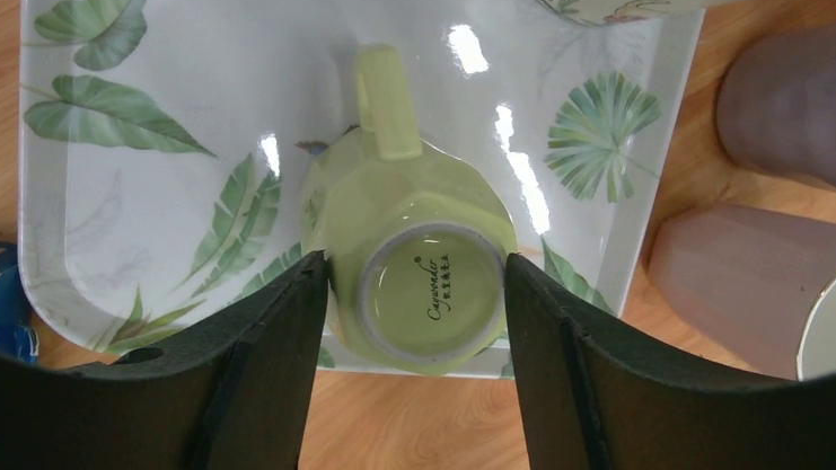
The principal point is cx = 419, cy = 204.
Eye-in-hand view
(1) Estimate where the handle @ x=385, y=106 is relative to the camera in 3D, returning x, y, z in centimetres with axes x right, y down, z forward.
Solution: (-1.2, -3.4, 17.1)
